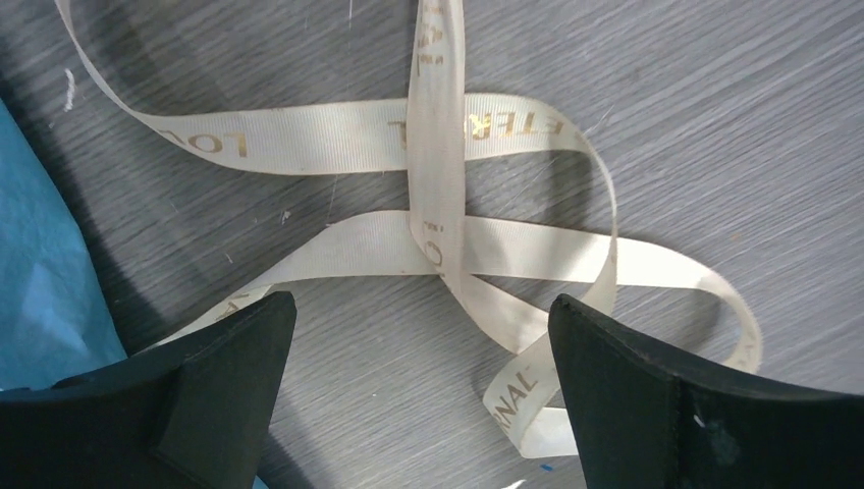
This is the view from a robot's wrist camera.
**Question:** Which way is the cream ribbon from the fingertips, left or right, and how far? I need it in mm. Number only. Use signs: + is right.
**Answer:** 7

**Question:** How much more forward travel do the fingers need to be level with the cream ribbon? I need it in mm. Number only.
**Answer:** 41

